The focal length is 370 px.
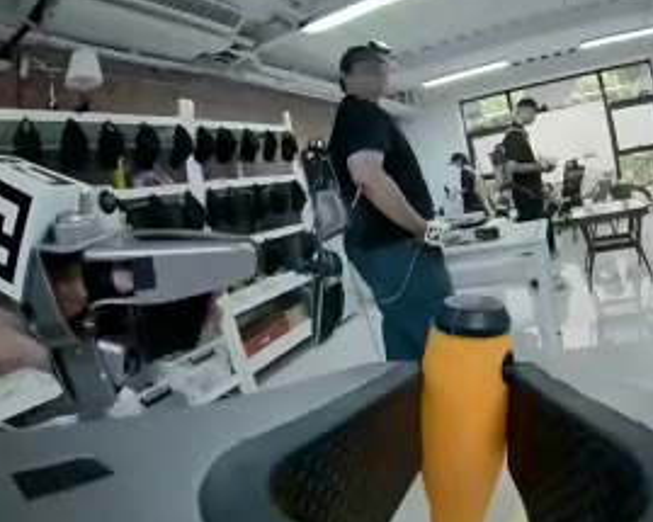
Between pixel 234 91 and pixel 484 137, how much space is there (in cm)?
289.7

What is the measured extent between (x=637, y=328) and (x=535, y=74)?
10.876 feet

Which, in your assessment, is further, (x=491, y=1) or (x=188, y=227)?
(x=491, y=1)

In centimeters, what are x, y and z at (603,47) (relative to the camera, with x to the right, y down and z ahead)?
(320.8, -257.7, 306.8)

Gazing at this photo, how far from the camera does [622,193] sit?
11.109 ft

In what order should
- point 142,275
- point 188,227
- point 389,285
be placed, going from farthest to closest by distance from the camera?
point 188,227 > point 389,285 > point 142,275

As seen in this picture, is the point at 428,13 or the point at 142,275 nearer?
the point at 142,275

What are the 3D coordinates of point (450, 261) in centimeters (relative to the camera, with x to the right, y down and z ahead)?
(63.8, 1.3, 187.6)

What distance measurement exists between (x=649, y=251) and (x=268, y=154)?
376.9cm

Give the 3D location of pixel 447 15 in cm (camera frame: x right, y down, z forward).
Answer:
(111.9, -256.9, 317.3)

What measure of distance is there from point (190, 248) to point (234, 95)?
3863 mm

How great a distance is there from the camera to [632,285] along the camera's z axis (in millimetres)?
2332

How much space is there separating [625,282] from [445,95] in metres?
3.105

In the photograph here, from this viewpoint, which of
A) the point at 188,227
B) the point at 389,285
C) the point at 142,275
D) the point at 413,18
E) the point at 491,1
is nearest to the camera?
the point at 142,275

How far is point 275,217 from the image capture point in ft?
10.340

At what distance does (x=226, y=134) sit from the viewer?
8.790ft

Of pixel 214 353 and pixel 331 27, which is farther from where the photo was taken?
pixel 331 27

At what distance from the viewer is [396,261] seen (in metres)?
1.383

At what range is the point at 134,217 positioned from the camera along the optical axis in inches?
85.83

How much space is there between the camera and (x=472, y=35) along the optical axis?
3623mm

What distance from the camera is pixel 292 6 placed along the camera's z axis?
2843 mm

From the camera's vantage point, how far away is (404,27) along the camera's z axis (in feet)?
11.297

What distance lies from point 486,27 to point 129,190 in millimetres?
3980
